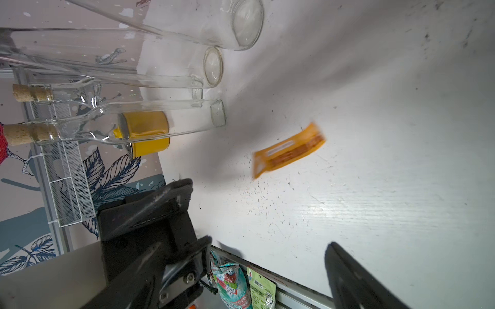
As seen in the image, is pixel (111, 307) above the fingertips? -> No.
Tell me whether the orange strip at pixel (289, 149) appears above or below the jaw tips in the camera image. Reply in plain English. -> In the camera image, the orange strip at pixel (289, 149) is above the jaw tips.
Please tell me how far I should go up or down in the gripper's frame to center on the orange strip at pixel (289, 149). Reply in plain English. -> Move 22 millimeters down.
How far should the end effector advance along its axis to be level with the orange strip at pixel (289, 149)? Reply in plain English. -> It's 167 millimeters.
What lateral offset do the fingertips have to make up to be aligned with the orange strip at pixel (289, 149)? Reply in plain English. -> 61 millimeters right or so.
